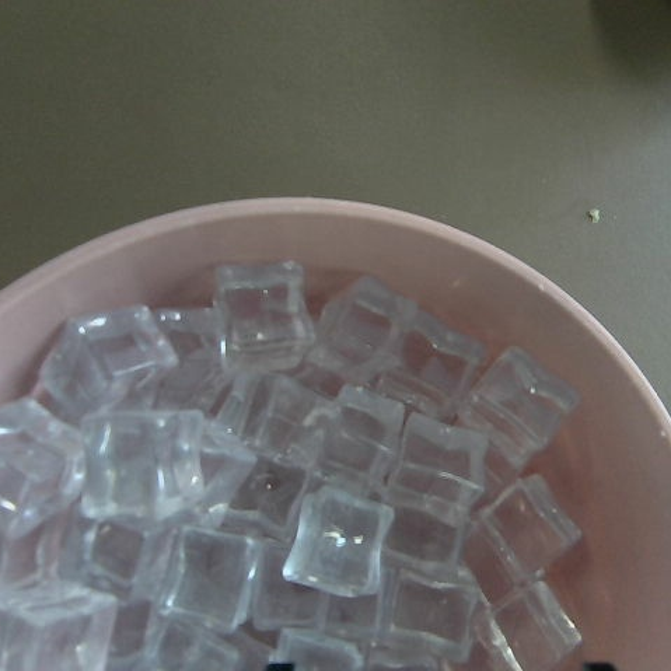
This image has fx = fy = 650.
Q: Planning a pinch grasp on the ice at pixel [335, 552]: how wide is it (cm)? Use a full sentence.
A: To grasp the ice at pixel [335, 552], the gripper must open about 2.3 centimeters.
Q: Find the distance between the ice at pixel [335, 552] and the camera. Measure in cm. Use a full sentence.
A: Measured from the camera, the ice at pixel [335, 552] is 17.5 centimeters away.
